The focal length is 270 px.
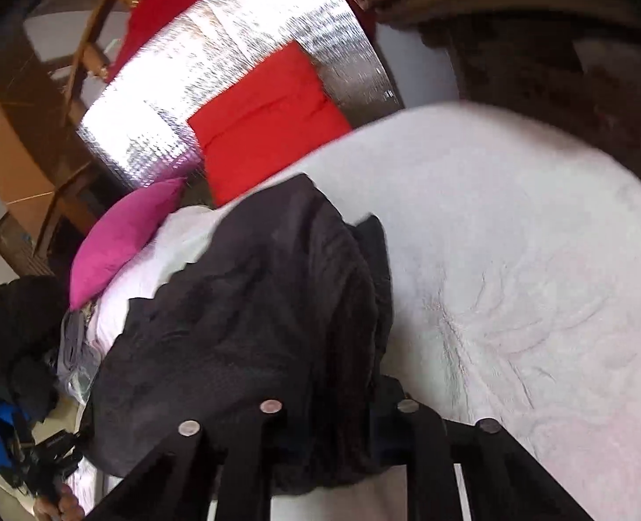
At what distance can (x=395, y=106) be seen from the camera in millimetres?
725

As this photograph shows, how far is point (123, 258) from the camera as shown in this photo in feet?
1.585

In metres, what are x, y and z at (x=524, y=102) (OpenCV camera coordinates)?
(0.521, -0.431, 0.467)

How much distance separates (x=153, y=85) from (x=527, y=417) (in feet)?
3.457

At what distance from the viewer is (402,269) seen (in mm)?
216

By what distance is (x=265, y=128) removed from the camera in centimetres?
60.6

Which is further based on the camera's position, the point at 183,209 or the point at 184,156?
the point at 184,156

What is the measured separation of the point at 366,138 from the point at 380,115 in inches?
14.80

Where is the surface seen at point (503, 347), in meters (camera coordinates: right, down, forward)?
(0.113, 0.051, 0.133)

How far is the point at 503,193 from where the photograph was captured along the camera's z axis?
0.214 metres

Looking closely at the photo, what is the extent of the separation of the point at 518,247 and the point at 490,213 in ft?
0.159

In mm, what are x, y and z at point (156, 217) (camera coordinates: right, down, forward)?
(-404, -111, 574)

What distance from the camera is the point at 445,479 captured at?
0.043 metres

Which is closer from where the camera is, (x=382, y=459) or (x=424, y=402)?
(x=382, y=459)

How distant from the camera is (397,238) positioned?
0.798ft

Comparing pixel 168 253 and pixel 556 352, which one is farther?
pixel 168 253

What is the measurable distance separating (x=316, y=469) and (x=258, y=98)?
2.458 ft

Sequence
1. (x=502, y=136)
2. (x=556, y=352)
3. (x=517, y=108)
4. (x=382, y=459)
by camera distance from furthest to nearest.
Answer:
(x=517, y=108) > (x=502, y=136) > (x=556, y=352) > (x=382, y=459)

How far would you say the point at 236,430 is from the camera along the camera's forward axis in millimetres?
65

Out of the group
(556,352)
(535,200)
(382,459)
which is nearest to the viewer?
(382,459)

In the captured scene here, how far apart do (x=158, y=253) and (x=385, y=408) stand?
22.61 inches

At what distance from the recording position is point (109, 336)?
0.545 metres

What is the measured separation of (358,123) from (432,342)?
77.3 cm
